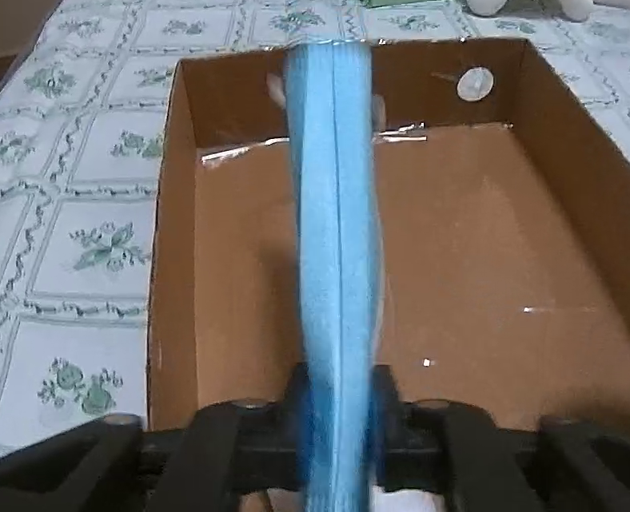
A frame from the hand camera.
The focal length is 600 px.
Depth ordering question: the spot at (x=185, y=493) in front of the spot at (x=55, y=242) relative to the camera? (yes/no) -> yes
Which one is deeper in the image, the spot at (x=43, y=271) or the spot at (x=200, y=139)? -> the spot at (x=200, y=139)
Can you tell if the spot at (x=352, y=230) is closer to the camera than the spot at (x=575, y=77)? (yes/no) -> yes
Find the depth of the spot at (x=552, y=121). [cm] -> roughly 31.7cm
how far the spot at (x=55, y=242) from the spot at (x=43, y=271)
[cm] -> roughly 2.2cm
Could you tell me how far apart the spot at (x=185, y=493) and the spot at (x=352, y=230) really are in cm? -> roughly 8.6cm
